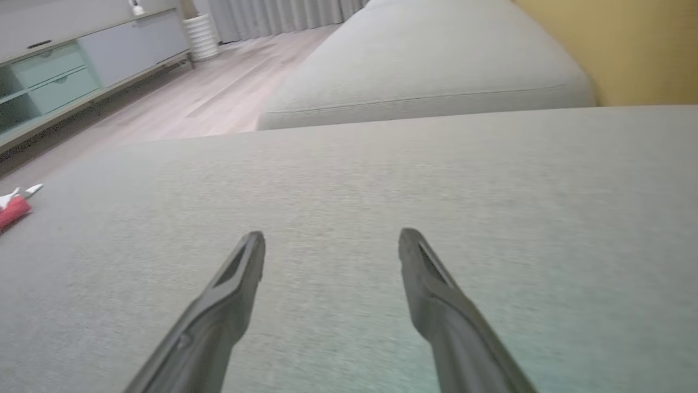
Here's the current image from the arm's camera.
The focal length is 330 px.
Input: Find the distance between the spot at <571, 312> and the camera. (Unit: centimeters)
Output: Depth: 14.7 centimeters.
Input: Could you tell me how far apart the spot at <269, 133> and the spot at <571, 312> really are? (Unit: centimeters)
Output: My estimate is 35.4 centimeters.
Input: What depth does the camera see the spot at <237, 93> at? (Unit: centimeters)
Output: Maybe 200.5 centimeters.
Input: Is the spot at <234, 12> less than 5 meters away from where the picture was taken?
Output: yes
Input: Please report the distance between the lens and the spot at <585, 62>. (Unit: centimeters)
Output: 57.3 centimeters from the camera.
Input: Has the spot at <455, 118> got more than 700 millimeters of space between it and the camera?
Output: no
